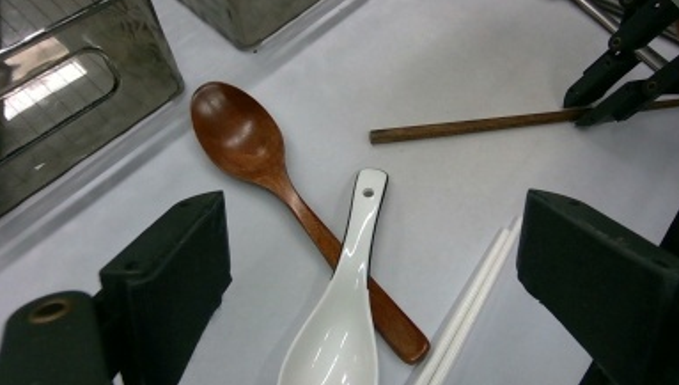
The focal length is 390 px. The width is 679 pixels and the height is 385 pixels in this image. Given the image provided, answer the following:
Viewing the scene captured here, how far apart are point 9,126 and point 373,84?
8.33 inches

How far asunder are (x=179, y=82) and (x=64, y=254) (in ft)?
0.36

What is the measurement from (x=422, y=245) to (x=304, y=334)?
7.7 centimetres

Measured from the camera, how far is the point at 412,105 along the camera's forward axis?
0.24 metres

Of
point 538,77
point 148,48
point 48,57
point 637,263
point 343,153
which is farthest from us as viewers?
point 538,77

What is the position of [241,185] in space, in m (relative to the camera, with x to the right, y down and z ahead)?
(-0.054, -0.004, 0.215)

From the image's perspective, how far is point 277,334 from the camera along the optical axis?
18.6cm

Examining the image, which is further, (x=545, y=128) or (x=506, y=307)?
(x=545, y=128)

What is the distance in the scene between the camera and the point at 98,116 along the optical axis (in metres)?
0.20

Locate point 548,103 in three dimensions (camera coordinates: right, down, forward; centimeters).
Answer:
(13.9, -5.9, 25.1)

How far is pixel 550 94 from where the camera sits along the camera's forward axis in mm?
254

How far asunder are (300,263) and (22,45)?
0.15m

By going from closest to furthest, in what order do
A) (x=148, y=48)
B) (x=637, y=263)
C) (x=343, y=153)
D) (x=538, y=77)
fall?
1. (x=637, y=263)
2. (x=148, y=48)
3. (x=343, y=153)
4. (x=538, y=77)

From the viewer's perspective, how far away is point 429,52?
0.859 feet

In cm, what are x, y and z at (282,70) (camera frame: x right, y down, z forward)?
(-3.7, -7.9, 24.8)

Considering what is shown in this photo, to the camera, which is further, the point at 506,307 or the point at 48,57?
the point at 506,307

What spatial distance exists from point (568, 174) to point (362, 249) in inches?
5.45

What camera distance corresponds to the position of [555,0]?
0.29 m

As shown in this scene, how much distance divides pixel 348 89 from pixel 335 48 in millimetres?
35

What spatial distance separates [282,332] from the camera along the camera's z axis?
18.7 cm

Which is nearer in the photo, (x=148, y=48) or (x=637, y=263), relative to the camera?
(x=637, y=263)

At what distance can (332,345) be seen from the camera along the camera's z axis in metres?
0.18

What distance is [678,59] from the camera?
0.624ft
